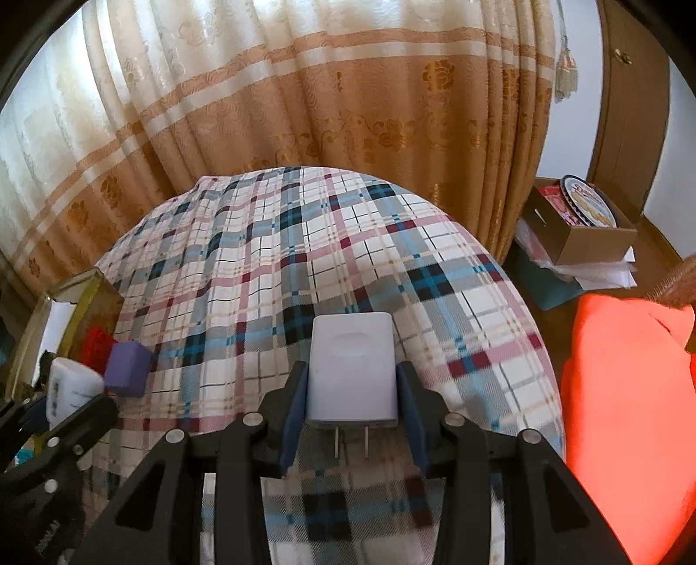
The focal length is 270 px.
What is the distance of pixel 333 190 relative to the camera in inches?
9.18

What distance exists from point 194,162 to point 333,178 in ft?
1.225

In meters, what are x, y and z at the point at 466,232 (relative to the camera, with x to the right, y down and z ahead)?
(0.082, -0.047, 0.172)

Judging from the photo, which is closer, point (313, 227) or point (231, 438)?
point (231, 438)

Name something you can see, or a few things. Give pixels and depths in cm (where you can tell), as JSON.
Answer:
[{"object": "cardboard box", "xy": [583, 237]}, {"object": "white wall charger", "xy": [351, 370], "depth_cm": 10.8}, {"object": "orange cushion", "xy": [627, 413]}]

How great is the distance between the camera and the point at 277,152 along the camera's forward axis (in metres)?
0.415

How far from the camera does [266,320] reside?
0.530 feet

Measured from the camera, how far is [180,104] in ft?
1.027

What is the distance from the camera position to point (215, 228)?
24.0cm

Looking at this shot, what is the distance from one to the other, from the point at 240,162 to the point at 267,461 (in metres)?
0.521

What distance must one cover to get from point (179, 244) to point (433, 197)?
24.88 inches

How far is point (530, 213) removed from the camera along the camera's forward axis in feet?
2.187

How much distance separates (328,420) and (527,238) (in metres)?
0.832

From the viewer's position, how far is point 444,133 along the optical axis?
527mm

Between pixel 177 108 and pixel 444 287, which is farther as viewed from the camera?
pixel 177 108

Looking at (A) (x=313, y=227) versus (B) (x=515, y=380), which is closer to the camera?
(B) (x=515, y=380)

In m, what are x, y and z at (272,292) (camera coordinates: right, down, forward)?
(-0.052, -0.004, 0.174)

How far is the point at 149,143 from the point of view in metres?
0.359
